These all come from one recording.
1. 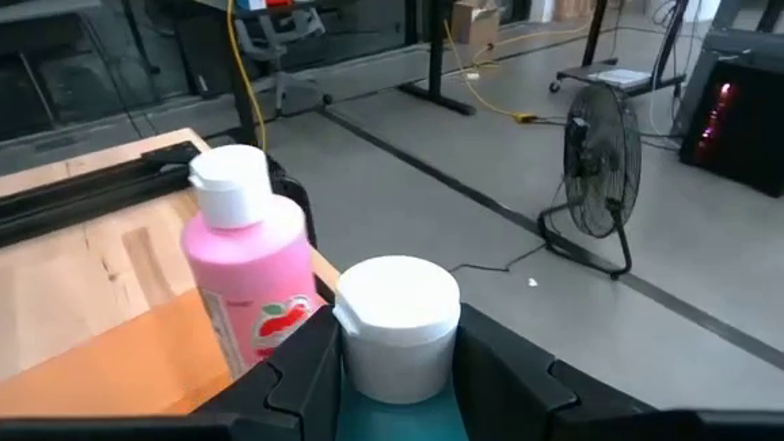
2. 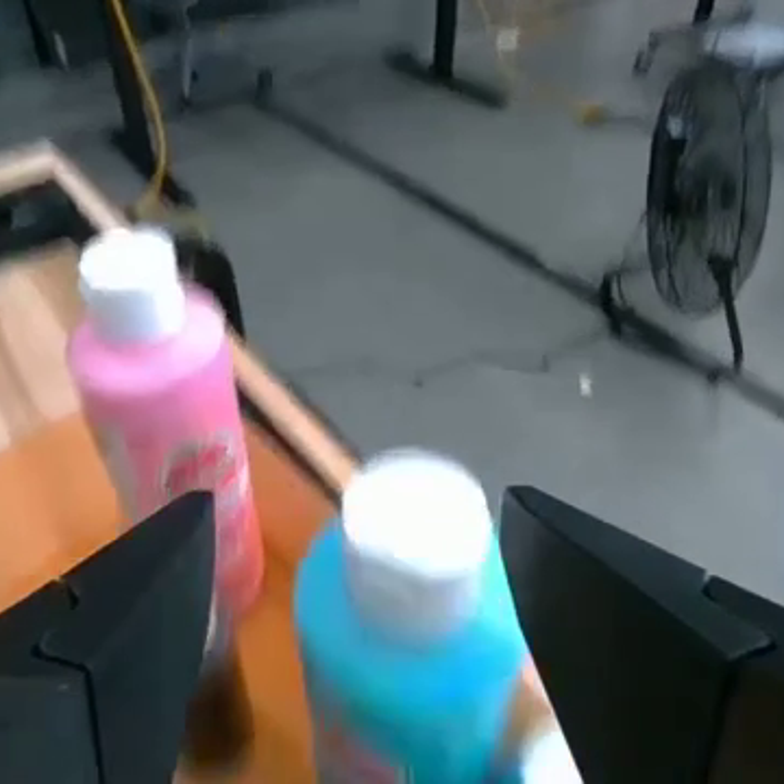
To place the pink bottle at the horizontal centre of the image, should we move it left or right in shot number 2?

right

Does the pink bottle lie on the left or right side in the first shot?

left

